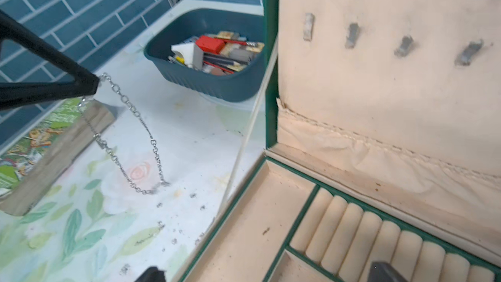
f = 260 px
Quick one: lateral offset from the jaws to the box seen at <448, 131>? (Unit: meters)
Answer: Right: 0.152 m
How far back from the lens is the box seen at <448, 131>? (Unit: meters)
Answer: 0.210 m
